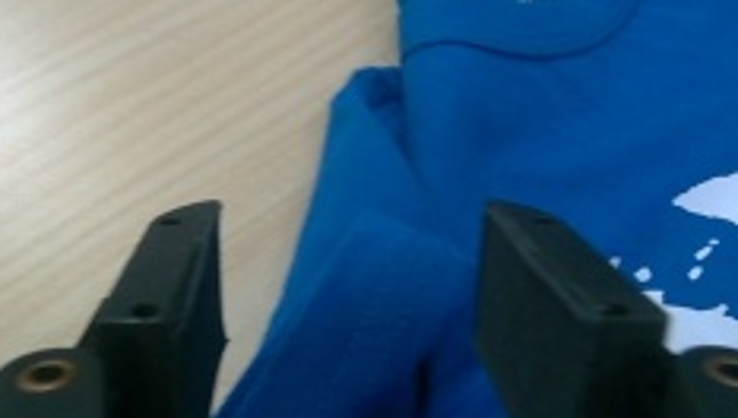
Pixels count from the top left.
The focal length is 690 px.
Tell which is farther away: the blue shirt located at (x=736, y=64) or the point at (x=140, y=280).
blue shirt located at (x=736, y=64)
Which is closest to the camera between the point at (x=549, y=30) and the point at (x=327, y=207)?
point at (x=327, y=207)
Give an estimate of the distance between the blue shirt located at (x=736, y=64) and the point at (x=394, y=261). (Unit: meters)
0.139
The point at (x=394, y=261) vs the point at (x=45, y=296): is the first one farther from the camera?
Nope.
Determine whether the point at (x=438, y=150) is located at a distance greater than 0.3 m from the camera.
Nope.
How far does the point at (x=441, y=7) lie from the point of view of this shot in meters?
0.206
